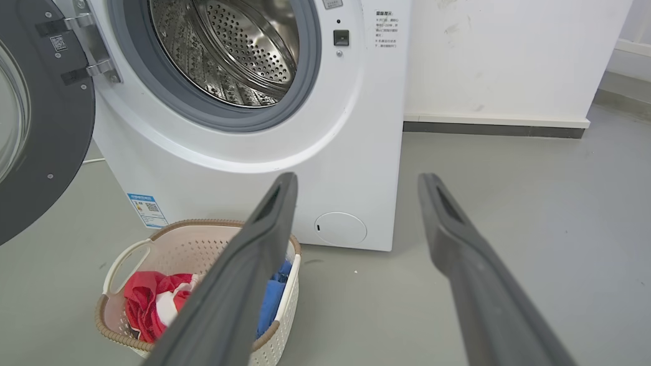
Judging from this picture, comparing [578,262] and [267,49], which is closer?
[578,262]

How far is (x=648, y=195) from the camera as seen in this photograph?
0.776 metres

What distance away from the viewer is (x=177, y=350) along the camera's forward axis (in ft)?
0.198

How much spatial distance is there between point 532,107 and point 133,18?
1.115 m

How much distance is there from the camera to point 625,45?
1.134 meters

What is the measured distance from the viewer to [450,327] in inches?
22.75

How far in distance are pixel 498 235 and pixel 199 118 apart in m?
0.712

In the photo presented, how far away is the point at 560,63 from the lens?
87.1 cm

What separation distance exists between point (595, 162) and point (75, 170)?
4.379ft

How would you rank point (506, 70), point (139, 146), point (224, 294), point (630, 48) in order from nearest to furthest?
1. point (224, 294)
2. point (139, 146)
3. point (506, 70)
4. point (630, 48)

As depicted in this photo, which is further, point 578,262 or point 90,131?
point 578,262

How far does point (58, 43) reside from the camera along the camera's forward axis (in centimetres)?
46.6

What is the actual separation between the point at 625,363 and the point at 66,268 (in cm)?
116.5

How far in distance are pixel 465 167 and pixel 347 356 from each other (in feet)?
2.148

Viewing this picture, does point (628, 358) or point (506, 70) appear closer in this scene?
point (628, 358)

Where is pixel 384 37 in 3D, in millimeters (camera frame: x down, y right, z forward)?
(-197, 78, 400)

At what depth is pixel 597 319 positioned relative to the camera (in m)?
0.552

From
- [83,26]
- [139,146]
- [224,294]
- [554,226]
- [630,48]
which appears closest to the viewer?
[224,294]

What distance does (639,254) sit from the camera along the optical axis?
644mm

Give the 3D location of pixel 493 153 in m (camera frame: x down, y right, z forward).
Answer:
(-0.098, 0.560, 0.984)

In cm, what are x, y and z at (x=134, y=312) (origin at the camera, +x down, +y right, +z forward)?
(21.2, -31.3, 53.9)

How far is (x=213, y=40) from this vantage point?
847 millimetres

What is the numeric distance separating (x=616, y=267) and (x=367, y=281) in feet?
1.834
